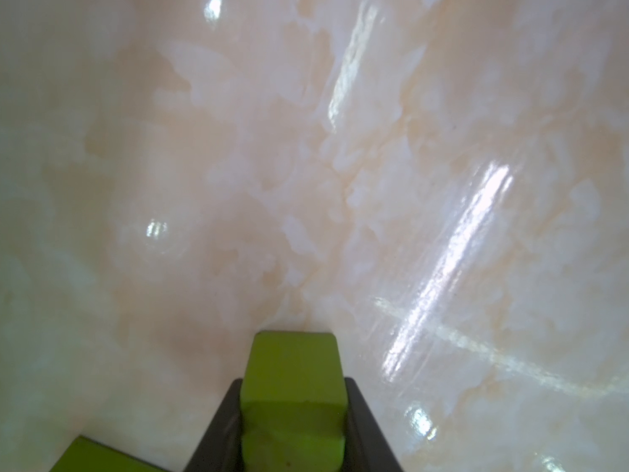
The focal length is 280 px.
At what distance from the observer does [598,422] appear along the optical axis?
12.0 centimetres

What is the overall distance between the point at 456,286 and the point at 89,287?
13.2 centimetres

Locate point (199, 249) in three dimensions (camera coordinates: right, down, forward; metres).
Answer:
(-0.040, 0.004, 0.095)

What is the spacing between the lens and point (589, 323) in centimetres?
10.8

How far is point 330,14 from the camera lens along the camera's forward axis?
79 mm

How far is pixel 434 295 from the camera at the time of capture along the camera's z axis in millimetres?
103

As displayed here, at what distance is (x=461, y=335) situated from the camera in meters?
0.107

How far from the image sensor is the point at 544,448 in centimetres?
12.3

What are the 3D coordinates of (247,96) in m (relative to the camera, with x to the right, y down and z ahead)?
(-0.021, -0.039, 0.083)

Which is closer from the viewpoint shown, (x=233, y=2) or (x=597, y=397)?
(x=233, y=2)

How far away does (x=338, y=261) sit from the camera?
0.098 metres

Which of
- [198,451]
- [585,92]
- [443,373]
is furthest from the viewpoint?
[443,373]

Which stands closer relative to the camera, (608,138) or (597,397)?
(608,138)

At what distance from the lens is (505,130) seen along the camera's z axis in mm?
89

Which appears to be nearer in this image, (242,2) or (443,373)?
(242,2)

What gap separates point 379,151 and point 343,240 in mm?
29

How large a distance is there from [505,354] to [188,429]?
0.419 ft

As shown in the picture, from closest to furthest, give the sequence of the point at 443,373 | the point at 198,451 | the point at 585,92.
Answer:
the point at 198,451, the point at 585,92, the point at 443,373

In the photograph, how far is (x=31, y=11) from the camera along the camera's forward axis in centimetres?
7.4

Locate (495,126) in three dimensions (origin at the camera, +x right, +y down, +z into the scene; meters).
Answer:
(0.054, -0.031, 0.089)

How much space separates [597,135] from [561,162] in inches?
0.45

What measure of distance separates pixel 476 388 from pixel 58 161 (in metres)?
0.168

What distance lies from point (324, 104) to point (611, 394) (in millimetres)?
146
